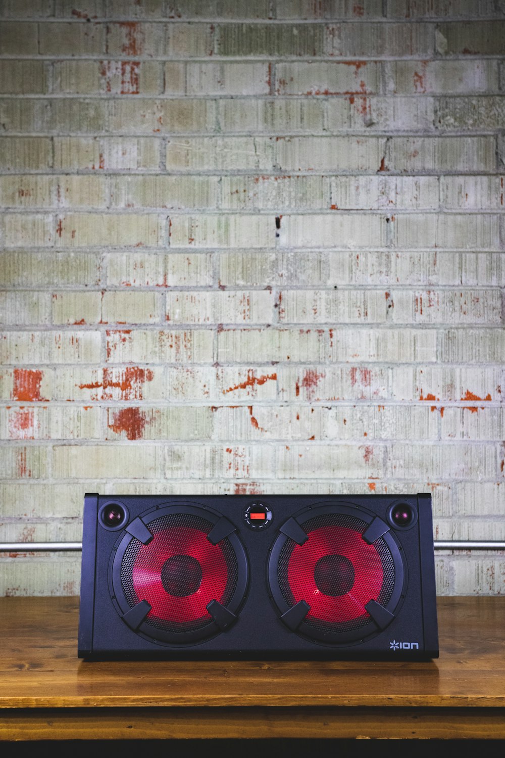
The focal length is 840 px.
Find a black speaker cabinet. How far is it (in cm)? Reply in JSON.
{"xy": [257, 576], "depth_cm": 154.1}
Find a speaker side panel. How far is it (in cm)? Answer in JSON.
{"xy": [88, 576], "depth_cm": 152.8}
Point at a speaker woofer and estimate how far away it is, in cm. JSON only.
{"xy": [336, 574], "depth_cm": 153.9}
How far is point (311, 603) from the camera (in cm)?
152.8
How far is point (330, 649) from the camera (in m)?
1.508
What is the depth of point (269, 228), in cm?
207.7
